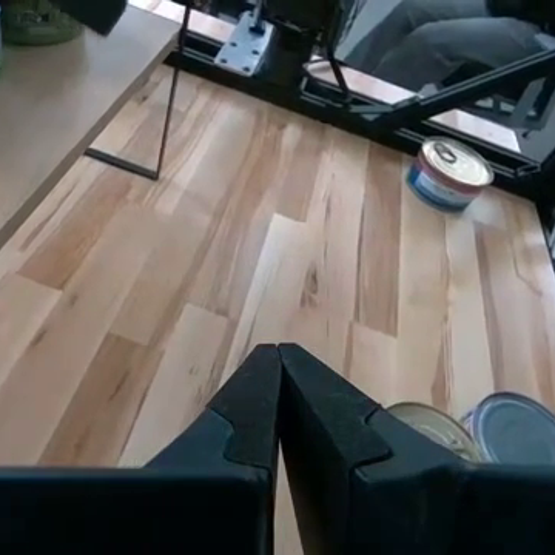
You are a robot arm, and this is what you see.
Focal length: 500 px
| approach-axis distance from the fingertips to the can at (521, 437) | 19.7 centimetres. |
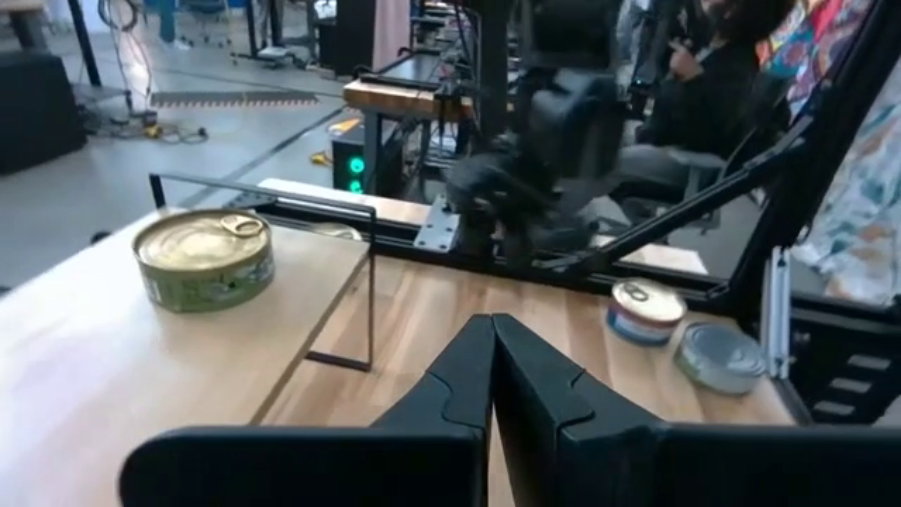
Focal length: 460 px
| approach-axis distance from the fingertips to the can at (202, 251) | 18.4 centimetres. |
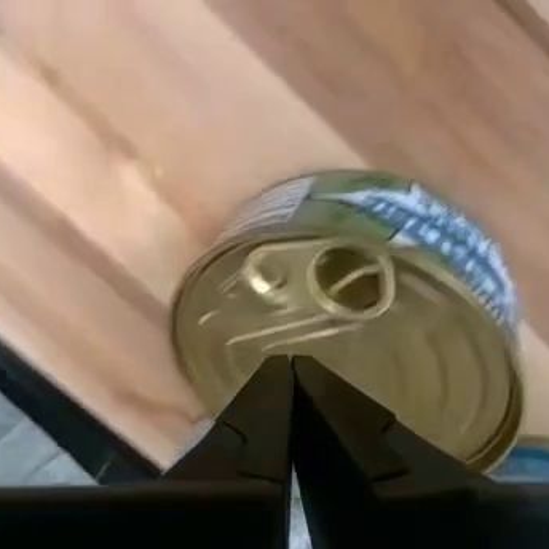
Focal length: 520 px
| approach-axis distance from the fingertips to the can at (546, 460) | 3.1 centimetres. |
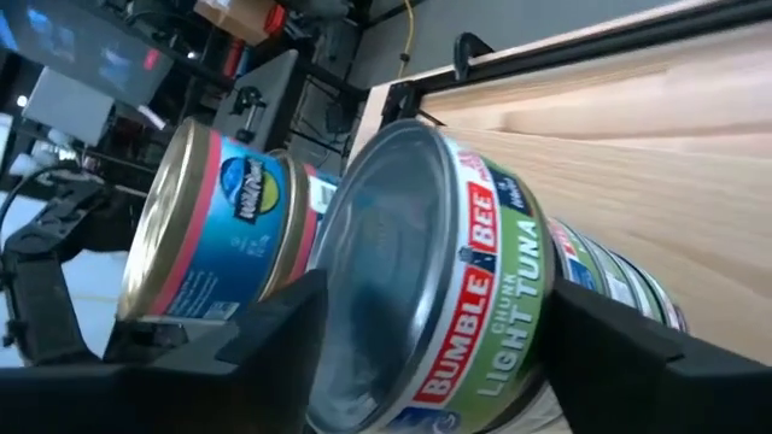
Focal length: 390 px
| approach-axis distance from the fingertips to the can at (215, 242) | 3.2 centimetres. |
